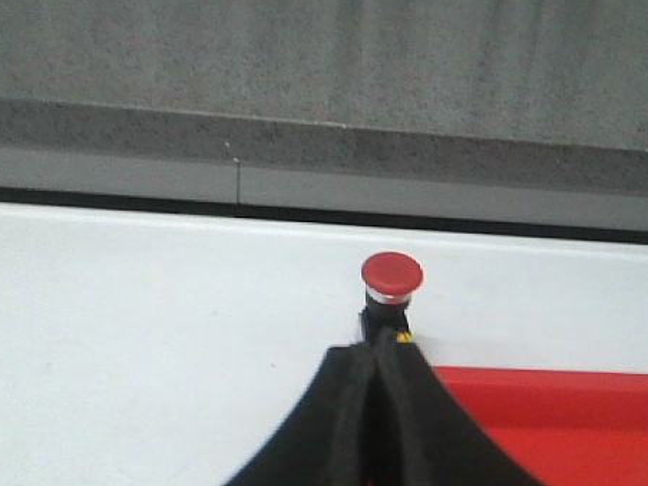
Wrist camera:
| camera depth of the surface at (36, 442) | 412 millimeters |
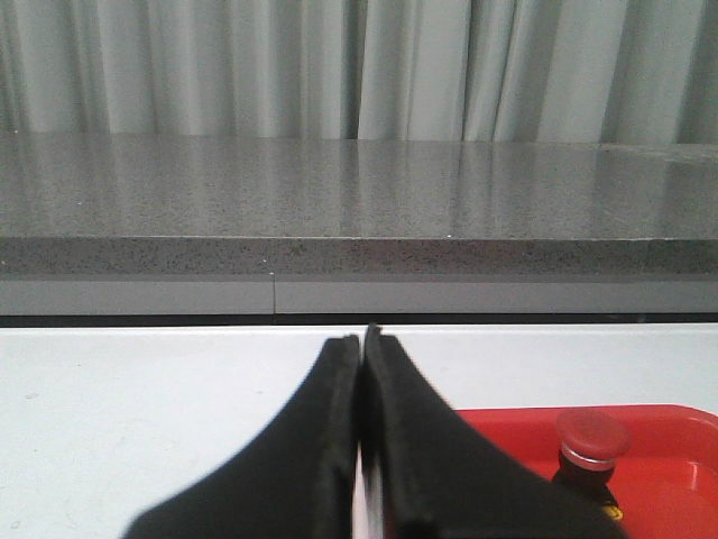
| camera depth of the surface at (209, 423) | 427 millimeters |
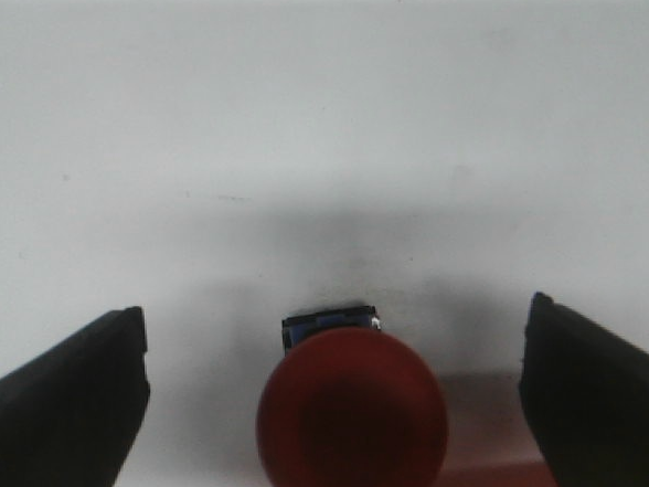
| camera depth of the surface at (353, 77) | 196 millimeters |
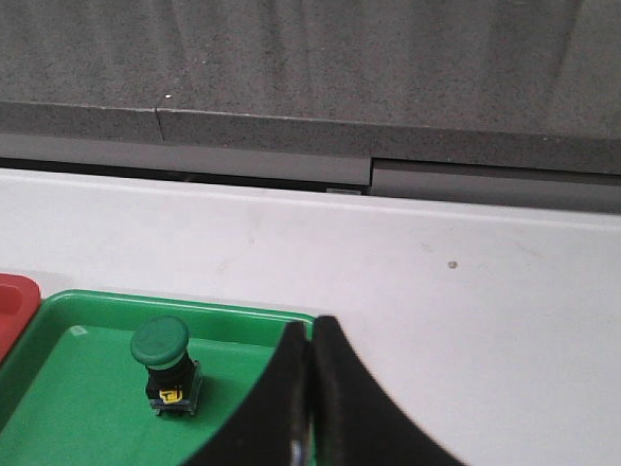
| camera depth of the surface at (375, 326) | 450 millimeters |
